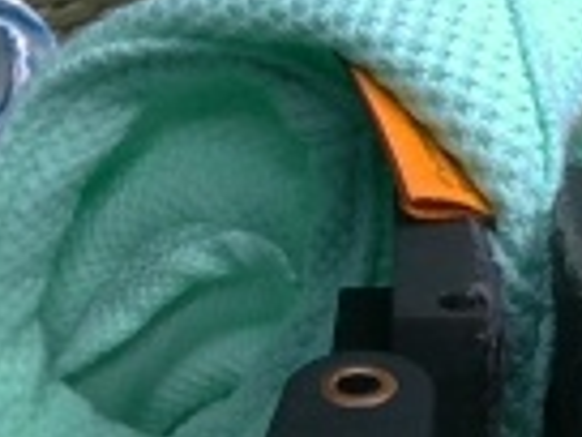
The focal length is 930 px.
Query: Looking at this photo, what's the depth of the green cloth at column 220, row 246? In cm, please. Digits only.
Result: 14.4
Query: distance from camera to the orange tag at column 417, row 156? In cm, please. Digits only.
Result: 9.7
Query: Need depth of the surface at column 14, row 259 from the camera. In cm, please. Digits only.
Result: 14.3
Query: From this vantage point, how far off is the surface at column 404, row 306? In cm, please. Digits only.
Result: 7.8
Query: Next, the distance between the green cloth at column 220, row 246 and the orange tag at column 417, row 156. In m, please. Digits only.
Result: 0.054
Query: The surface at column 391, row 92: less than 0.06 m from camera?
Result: No.
